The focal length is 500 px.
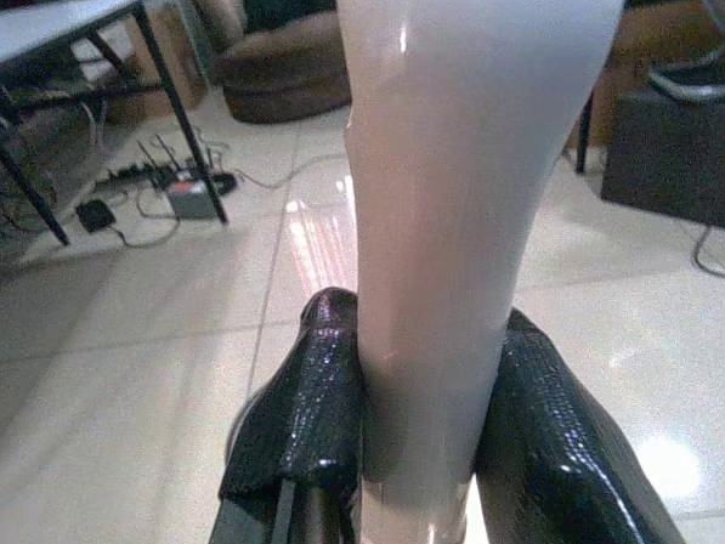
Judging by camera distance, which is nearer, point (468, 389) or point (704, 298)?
point (468, 389)

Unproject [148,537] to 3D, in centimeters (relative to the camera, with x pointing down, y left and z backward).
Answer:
(43.1, 34.6, -80.0)

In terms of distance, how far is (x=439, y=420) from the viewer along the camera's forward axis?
0.226ft

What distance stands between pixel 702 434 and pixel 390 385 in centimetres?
93.2

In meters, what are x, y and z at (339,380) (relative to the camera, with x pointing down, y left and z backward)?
(0.014, 0.003, -0.063)

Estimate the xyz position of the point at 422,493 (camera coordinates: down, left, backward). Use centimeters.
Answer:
(3.6, -1.0, -7.9)

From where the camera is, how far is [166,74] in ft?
4.01

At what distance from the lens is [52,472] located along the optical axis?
0.91m

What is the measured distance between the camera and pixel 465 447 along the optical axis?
75mm

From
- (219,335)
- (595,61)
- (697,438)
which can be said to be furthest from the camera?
(219,335)

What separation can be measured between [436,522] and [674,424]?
2.937 feet

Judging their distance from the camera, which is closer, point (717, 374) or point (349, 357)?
point (349, 357)

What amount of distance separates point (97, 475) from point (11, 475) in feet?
0.58

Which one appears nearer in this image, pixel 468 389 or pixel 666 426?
pixel 468 389

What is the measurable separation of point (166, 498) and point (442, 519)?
2.943 ft

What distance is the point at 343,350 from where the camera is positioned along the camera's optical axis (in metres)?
0.07

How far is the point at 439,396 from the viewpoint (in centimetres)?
6.6

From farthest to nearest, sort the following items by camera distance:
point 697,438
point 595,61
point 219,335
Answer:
point 219,335 > point 697,438 > point 595,61

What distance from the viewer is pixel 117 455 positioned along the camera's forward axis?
91.0 cm

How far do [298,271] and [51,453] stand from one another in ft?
2.05

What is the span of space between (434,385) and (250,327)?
1.09 m

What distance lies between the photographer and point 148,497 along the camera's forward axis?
846mm

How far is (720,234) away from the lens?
109.1 centimetres
